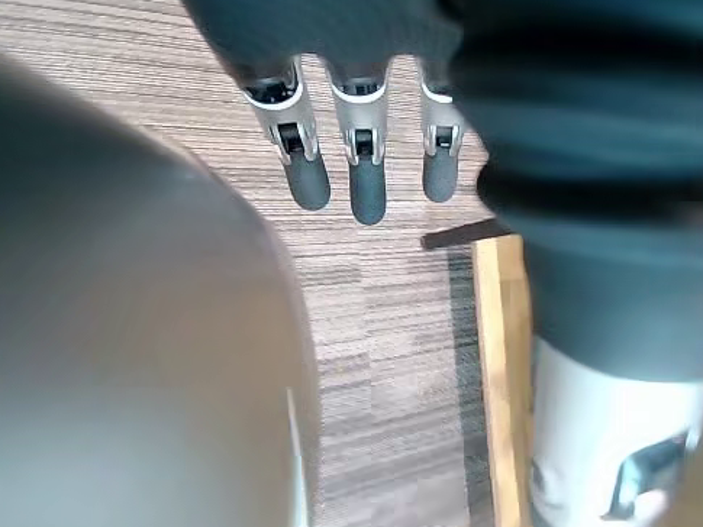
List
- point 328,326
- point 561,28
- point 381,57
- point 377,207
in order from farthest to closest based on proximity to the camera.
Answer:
point 328,326 → point 377,207 → point 381,57 → point 561,28

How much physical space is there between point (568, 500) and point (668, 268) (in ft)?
0.139

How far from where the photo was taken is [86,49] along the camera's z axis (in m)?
0.484

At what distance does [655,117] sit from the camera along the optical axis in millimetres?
40

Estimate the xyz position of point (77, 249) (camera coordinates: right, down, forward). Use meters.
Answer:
(-0.035, -0.002, 0.059)

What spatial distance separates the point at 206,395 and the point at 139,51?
54.1cm

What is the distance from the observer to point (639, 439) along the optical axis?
5.6cm

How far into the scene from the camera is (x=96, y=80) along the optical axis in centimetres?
48.7

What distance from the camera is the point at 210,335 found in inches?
3.44

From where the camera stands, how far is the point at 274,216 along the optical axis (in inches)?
21.63

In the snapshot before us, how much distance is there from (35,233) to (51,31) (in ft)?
1.786

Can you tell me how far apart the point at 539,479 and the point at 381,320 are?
530 mm

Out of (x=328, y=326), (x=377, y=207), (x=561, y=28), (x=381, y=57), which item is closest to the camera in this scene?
(x=561, y=28)

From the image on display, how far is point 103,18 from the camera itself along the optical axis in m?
0.491

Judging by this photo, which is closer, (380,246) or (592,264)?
(592,264)

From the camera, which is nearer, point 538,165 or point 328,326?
point 538,165

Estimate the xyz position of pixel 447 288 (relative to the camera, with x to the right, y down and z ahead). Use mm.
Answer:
(144, 37, 639)

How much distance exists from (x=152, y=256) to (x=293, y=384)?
0.123 ft

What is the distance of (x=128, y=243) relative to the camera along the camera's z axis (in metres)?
0.073

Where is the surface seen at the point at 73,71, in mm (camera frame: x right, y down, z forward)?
(-282, -195, 479)

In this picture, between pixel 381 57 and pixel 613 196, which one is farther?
pixel 381 57

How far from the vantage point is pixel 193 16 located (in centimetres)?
7.5

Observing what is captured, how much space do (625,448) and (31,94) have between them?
0.103 m
